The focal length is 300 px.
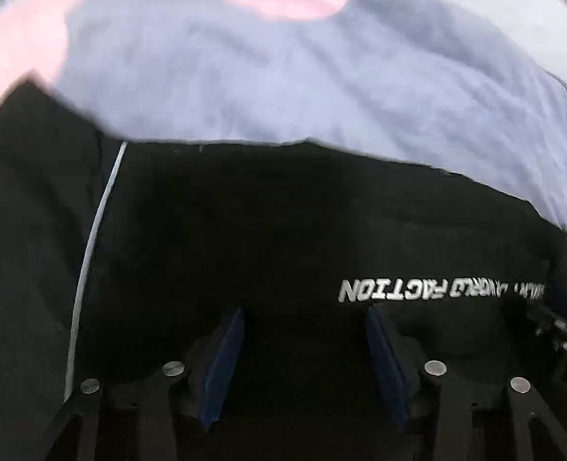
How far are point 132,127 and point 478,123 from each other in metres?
0.318

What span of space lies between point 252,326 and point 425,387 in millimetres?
75

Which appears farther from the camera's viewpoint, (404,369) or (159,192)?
(159,192)

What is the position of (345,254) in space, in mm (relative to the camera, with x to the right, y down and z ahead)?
(29, 11, 137)

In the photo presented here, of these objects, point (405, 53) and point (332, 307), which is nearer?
point (332, 307)

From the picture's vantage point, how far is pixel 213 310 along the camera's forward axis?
12.1cm

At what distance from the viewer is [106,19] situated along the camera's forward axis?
17.9 cm

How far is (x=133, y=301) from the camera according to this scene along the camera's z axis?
0.119 meters

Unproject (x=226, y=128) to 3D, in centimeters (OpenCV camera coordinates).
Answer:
(-3.7, -6.4, 18.1)

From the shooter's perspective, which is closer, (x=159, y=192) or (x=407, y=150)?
(x=159, y=192)

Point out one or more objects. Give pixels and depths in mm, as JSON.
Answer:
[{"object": "grey-blue quilt", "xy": [312, 89], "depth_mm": 214}, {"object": "black garment", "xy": [263, 233], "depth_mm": 137}]

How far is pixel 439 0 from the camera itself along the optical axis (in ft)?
0.868

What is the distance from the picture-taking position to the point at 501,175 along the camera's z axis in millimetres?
244

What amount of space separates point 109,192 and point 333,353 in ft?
0.450

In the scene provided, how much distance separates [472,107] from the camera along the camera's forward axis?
0.259m

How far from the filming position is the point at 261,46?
0.211m

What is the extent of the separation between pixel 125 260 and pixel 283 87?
0.161 meters

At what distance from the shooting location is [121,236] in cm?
13.2
